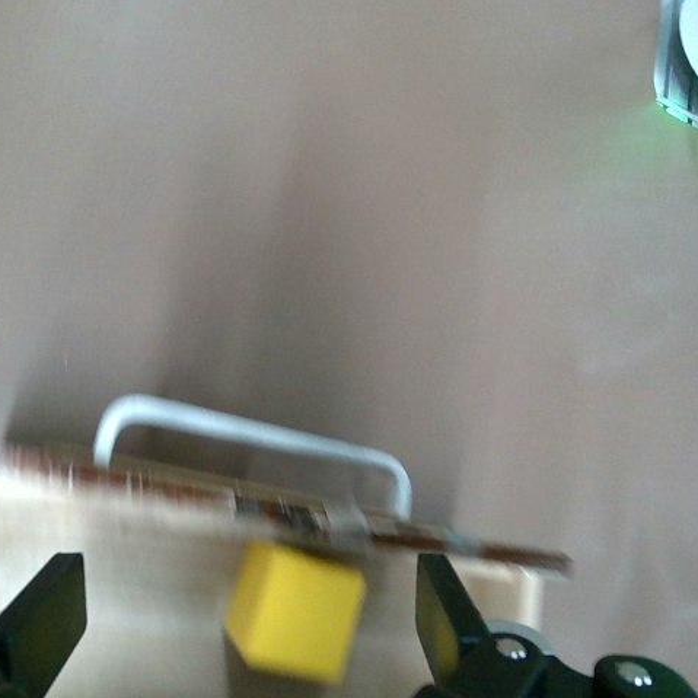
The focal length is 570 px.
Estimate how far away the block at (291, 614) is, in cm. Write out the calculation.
Physical size: about 6.3 cm
Opposite edges: (232, 596), (354, 633)
Apparent size = sqrt((354 - 232)^2 + (633 - 596)^2) = 127 px
Distance from the camera = focal length * physical size / apparent size = 570 * 6.3 / 127 = 28.3 cm
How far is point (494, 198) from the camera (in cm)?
53.9
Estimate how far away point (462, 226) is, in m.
0.523
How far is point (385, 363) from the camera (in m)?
0.481
